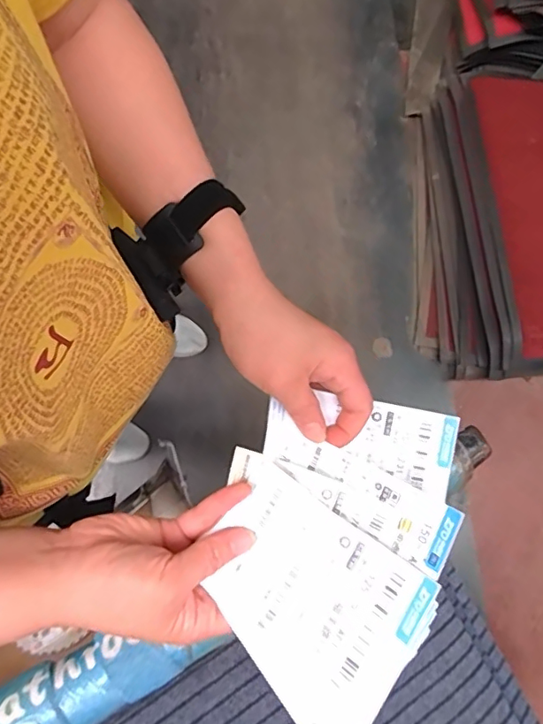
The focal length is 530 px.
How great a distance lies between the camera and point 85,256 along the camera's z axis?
248 mm

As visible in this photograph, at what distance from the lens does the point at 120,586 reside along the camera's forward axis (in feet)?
0.978

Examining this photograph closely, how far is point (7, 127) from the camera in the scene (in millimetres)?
187

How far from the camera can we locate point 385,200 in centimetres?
165.8

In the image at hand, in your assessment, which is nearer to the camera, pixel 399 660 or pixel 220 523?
pixel 399 660

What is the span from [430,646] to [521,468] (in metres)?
0.751

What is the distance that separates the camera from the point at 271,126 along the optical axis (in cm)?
170.4

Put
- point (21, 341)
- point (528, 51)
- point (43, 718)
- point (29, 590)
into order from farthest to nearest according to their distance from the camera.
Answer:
point (528, 51), point (43, 718), point (29, 590), point (21, 341)

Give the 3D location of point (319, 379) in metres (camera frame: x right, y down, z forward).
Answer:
(0.032, 0.011, 0.345)

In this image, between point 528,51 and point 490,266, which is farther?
point 528,51

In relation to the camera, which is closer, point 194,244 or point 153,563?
point 153,563

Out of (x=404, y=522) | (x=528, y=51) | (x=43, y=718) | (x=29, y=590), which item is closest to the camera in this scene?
(x=29, y=590)

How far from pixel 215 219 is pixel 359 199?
4.670 ft

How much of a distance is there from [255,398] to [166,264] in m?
1.058

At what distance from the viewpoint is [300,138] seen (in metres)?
1.695

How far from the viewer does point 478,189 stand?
149.6cm

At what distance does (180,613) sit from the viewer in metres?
0.320

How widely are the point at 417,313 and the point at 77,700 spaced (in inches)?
52.56

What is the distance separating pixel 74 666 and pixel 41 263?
1.317 feet

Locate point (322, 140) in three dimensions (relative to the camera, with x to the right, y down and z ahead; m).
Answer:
(0.169, -0.733, 1.697)

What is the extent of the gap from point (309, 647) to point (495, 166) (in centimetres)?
152.8

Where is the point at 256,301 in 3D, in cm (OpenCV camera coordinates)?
(-0.9, -3.9, 33.8)

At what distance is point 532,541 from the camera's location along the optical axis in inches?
59.20
